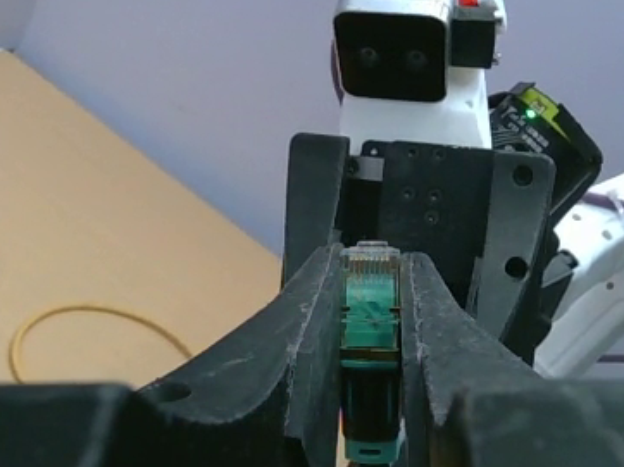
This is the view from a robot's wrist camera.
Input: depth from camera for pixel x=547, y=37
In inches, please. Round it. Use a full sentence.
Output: In this image, the depth of pixel x=547, y=37 is roughly 30 in.
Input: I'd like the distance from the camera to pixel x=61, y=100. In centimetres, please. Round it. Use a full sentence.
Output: From the viewpoint of this photo, pixel x=61, y=100 is 95 cm away.
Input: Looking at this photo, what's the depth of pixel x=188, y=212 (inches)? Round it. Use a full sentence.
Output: From the lens, pixel x=188, y=212 is about 36 in away.
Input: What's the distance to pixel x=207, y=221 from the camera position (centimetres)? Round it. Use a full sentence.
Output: The z-distance from the camera to pixel x=207, y=221 is 91 cm.
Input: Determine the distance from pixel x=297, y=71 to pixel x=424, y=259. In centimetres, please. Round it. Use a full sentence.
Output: Pixel x=424, y=259 lies at a distance from pixel x=297, y=71 of about 79 cm.
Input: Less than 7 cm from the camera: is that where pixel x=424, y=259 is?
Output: No
